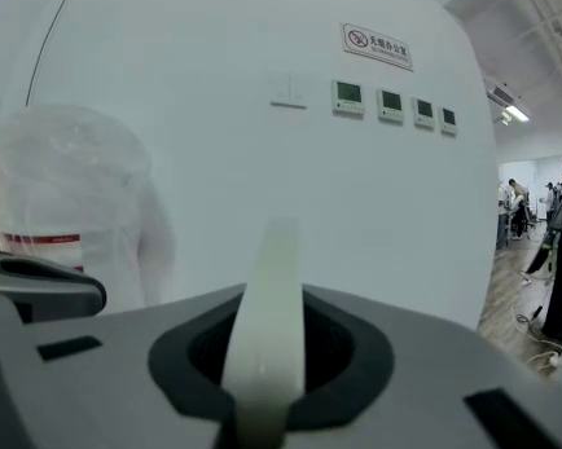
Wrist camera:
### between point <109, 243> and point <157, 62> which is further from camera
point <157, 62>

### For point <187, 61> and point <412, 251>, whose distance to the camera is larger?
point <412, 251>

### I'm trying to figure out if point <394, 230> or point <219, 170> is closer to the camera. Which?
point <219, 170>

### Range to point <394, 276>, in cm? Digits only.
51.2

